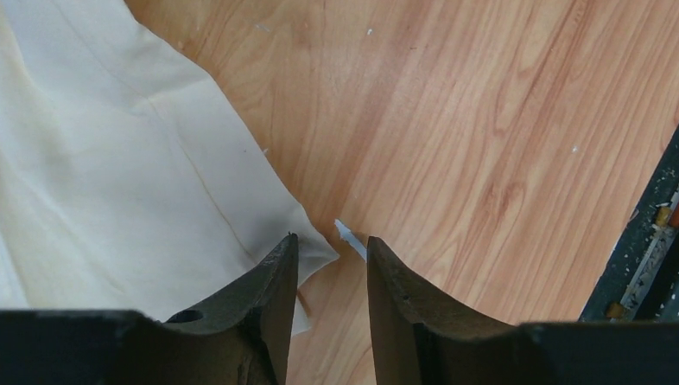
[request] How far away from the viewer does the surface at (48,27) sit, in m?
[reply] 0.131
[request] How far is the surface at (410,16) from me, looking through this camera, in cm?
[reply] 14.2
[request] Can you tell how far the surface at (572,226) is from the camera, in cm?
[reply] 16.4
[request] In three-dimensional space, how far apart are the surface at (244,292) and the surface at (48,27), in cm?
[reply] 12.3
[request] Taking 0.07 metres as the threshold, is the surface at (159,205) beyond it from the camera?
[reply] yep
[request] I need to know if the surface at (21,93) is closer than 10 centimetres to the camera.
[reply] nope
